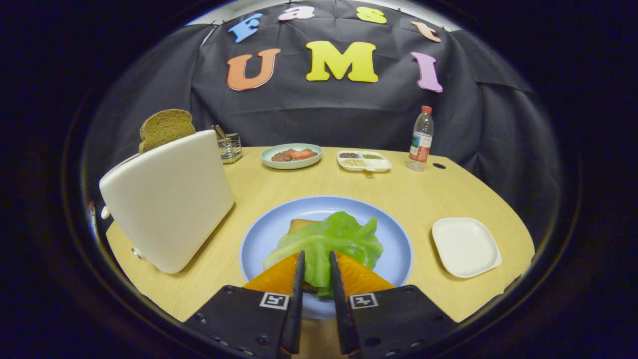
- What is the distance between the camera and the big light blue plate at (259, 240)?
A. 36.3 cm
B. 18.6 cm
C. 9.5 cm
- B
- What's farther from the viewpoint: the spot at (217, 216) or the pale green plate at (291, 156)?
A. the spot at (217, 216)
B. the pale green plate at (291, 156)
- B
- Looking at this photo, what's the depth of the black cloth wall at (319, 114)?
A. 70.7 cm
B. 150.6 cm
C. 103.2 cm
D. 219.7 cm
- A
